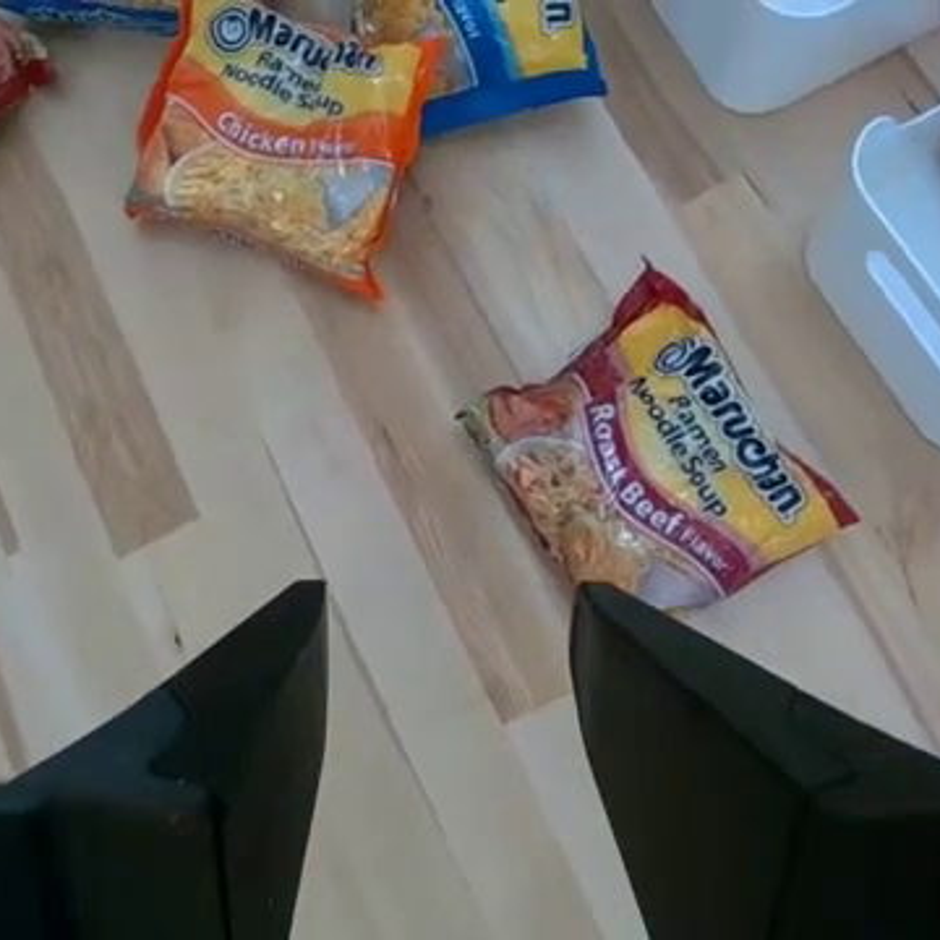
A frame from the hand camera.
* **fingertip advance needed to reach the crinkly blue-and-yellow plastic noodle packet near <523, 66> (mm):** 320
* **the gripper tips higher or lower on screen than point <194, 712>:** higher
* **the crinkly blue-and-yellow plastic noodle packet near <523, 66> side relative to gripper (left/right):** right
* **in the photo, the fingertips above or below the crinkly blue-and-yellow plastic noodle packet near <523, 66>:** below
